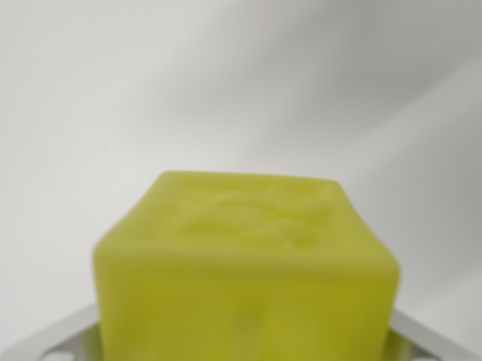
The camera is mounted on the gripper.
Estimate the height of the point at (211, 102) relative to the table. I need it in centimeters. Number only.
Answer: 0.0
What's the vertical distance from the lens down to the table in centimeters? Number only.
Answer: 27.1
